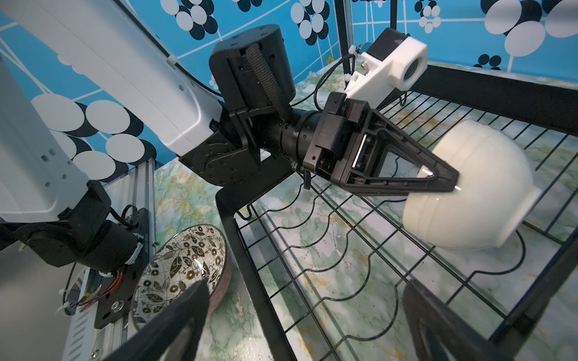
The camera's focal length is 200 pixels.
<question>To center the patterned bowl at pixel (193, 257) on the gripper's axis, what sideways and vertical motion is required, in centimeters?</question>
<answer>Move the gripper 16 centimeters to the left and 14 centimeters down.</answer>
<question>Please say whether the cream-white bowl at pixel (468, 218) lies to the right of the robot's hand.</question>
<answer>yes</answer>
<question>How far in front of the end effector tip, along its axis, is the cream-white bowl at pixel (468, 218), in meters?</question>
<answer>I'd say 0.07 meters.</answer>
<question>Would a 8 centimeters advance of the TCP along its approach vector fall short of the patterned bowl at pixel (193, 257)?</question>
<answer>yes</answer>
